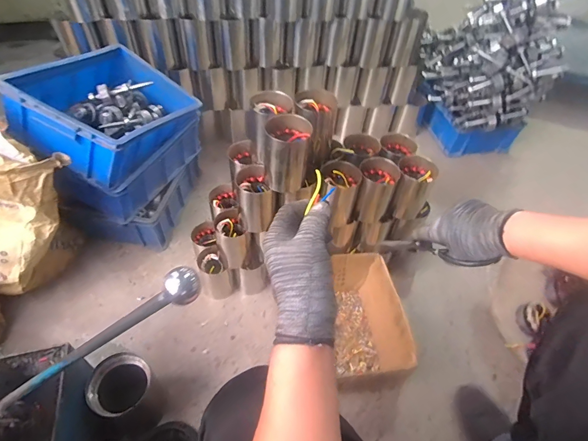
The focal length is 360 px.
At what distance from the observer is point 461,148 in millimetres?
1527

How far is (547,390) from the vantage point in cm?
52.0

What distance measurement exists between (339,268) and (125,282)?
63.3cm

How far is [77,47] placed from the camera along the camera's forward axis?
115.8 centimetres

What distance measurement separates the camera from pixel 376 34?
1280mm

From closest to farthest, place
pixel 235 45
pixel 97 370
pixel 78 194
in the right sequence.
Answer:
pixel 97 370, pixel 78 194, pixel 235 45

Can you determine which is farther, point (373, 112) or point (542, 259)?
point (373, 112)

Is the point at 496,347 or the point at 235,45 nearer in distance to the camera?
the point at 496,347

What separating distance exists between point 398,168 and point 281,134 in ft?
0.974

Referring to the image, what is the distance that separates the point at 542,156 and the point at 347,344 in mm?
1340

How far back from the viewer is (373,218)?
0.906 metres

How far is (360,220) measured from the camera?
911mm

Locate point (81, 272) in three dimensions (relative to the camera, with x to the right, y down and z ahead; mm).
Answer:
(-631, 156, 1050)

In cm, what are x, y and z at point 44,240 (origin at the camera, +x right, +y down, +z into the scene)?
(-57.5, 4.6, 81.2)

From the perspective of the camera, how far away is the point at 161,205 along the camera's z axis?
110.9cm

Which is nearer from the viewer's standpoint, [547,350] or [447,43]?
[547,350]

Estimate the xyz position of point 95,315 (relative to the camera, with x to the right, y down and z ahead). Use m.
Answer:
(-0.552, 0.264, 0.984)

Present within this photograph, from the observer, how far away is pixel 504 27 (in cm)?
115.3

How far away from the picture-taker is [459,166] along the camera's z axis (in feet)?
5.146

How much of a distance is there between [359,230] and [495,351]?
1.617 feet

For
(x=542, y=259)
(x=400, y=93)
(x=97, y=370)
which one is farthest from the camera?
(x=400, y=93)

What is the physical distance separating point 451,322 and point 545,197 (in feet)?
3.117

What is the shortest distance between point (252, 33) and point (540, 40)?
977 millimetres
